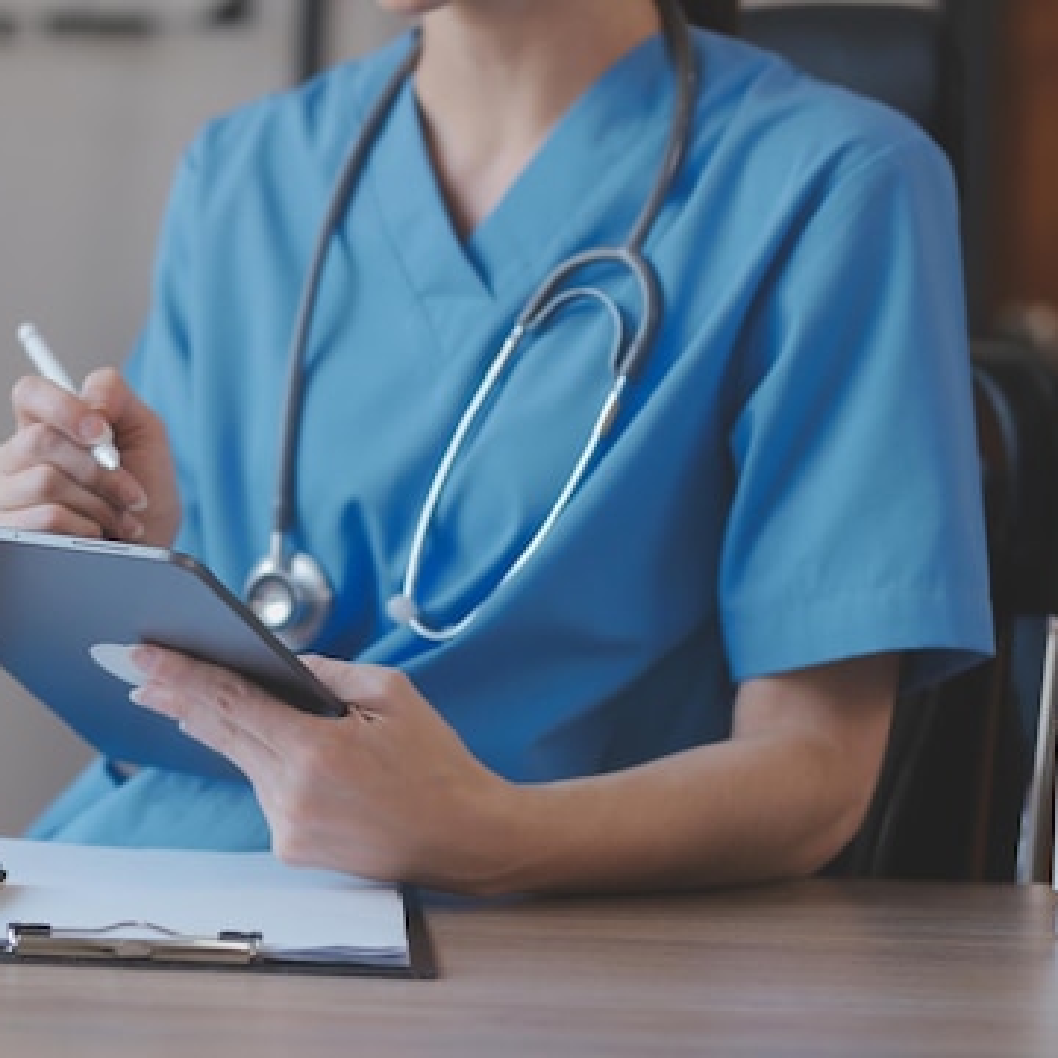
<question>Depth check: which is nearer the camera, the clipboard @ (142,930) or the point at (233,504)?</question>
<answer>clipboard @ (142,930)</answer>
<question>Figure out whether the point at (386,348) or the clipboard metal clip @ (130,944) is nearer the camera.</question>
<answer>clipboard metal clip @ (130,944)</answer>
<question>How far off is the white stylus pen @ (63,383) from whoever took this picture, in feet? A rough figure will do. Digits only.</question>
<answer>7</answer>
